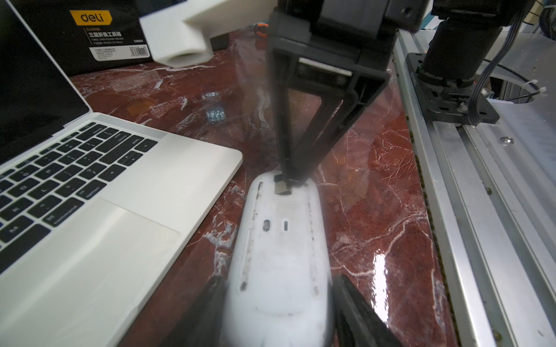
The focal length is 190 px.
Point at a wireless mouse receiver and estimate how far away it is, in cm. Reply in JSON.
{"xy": [283, 187], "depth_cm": 13.6}
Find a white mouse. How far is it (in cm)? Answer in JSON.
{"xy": [279, 240], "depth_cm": 10.6}
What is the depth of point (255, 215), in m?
0.12
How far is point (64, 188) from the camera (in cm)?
16.1
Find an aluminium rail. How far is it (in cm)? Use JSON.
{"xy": [481, 210], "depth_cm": 14.7}
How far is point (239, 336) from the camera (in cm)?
7.7
